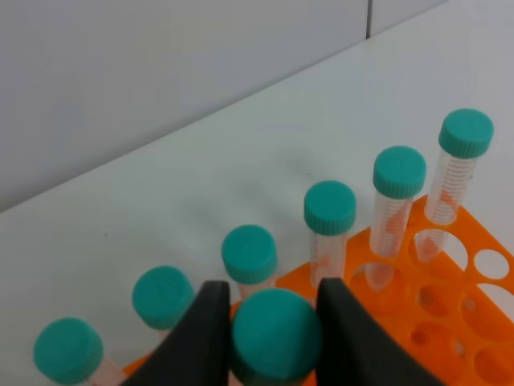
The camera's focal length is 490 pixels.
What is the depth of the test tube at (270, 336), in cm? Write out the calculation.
Actual span ≈ 1.9 cm
Opposite edges: (231, 336), (321, 336)
Apparent span = 321 - 231 = 90 px
Distance = focal length × actual span / apparent span = 490 × 1.9 / 90 = 10.3 cm
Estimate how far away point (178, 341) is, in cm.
9.1
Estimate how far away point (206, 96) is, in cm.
39.8
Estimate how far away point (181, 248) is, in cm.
33.3
